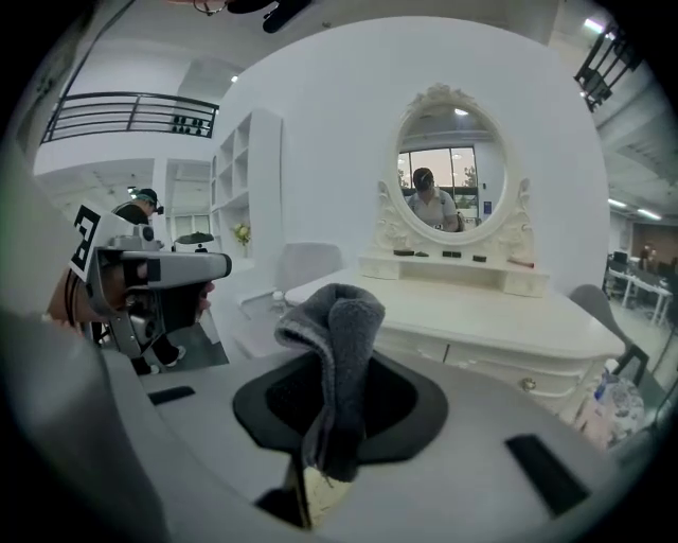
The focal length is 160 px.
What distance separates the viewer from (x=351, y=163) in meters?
0.727

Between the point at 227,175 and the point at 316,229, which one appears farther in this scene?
the point at 227,175

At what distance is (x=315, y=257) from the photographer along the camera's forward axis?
967mm

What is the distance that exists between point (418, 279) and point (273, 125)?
139.6 centimetres

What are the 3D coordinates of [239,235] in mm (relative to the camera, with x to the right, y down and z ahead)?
(-905, -274, 1231)

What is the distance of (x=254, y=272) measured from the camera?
0.968 metres

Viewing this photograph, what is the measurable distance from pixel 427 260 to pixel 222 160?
6.250 ft

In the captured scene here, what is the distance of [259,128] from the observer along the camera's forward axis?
81.3 centimetres

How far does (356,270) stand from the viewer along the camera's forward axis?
751 millimetres

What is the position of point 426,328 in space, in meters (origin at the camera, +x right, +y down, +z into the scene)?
(0.166, 0.123, 0.290)

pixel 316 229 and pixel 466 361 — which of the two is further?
pixel 316 229

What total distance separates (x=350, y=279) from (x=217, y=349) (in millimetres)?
1471

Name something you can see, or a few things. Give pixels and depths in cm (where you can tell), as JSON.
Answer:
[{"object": "oval mirror", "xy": [452, 175]}, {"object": "cloth", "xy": [337, 349], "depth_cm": 8.4}]

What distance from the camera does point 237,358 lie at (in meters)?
0.878

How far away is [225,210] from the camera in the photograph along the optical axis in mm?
1265

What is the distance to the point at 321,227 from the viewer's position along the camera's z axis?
0.913 metres

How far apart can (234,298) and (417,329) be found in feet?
3.307
